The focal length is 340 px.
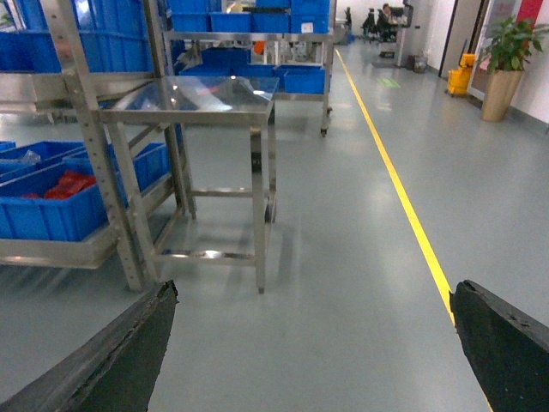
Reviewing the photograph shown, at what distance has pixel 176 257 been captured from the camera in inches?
55.32

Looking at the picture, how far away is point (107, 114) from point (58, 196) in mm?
521

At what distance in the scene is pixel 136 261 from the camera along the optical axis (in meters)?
1.414

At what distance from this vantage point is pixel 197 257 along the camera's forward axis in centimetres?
140.5

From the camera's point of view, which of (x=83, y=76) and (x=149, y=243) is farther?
(x=149, y=243)

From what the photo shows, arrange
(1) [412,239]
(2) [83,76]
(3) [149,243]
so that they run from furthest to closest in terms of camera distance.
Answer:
(1) [412,239], (3) [149,243], (2) [83,76]

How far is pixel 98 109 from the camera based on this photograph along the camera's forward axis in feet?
3.591

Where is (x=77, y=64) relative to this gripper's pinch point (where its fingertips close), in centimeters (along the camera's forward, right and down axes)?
(89.4, -59.6, -45.6)

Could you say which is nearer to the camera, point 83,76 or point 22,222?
point 83,76

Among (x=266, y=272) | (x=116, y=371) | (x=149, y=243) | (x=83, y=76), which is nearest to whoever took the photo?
(x=116, y=371)

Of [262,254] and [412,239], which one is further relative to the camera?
[412,239]

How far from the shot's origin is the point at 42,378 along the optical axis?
63mm

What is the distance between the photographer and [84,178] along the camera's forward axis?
154.6cm

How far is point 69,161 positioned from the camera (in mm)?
1581

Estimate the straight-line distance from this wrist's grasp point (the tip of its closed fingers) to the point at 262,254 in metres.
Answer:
1.274

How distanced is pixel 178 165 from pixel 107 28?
0.690m

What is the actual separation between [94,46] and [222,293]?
1096mm

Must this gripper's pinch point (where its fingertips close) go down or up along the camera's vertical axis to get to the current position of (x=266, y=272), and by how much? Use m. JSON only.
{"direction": "down", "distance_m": 0.253}

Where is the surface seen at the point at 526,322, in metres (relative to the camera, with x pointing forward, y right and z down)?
(0.086, 0.061, 0.027)

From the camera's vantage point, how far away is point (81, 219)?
1222 millimetres

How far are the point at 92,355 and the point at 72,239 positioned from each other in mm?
1331

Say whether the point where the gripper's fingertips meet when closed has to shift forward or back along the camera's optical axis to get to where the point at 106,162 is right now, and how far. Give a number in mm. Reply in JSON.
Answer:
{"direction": "forward", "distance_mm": 1059}

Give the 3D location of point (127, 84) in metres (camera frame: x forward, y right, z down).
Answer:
(1.312, -0.584, -0.495)

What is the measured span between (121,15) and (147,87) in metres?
0.313

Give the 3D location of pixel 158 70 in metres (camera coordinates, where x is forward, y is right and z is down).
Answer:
(1.596, -0.566, -0.666)

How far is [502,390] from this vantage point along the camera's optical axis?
0.270ft

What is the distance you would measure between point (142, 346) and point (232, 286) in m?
1.497
